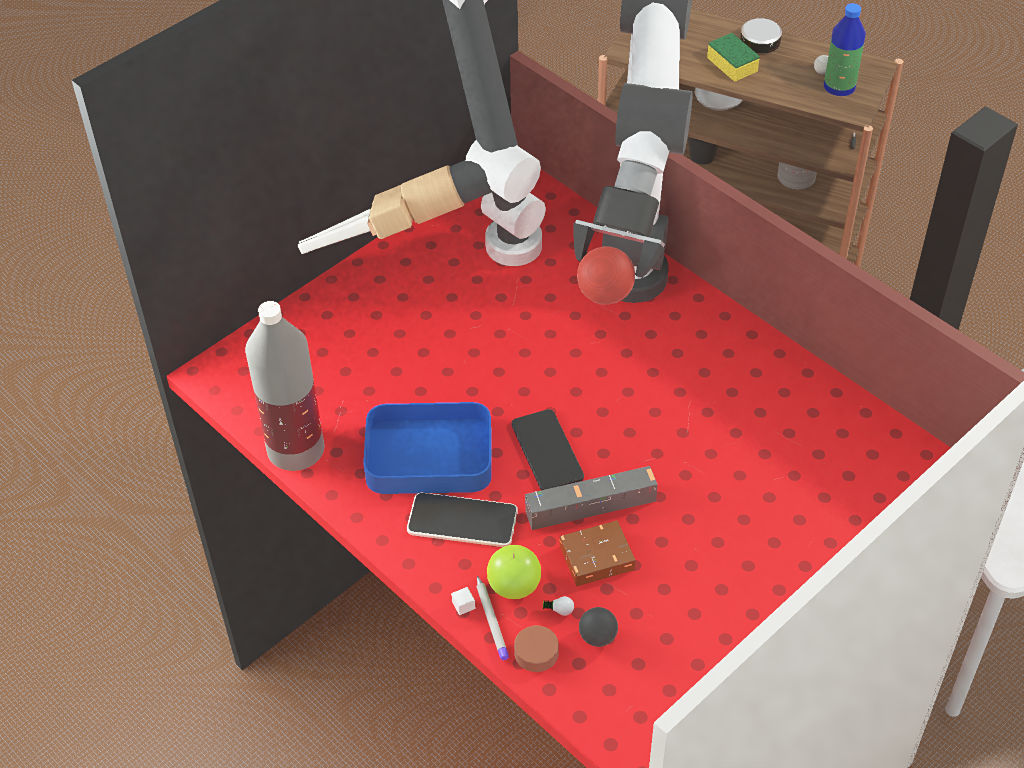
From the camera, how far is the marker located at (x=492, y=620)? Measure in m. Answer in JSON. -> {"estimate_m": 2.26}
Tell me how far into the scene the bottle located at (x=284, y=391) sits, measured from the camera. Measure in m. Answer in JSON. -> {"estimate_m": 2.31}
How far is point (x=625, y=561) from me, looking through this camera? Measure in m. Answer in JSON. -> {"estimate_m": 2.30}
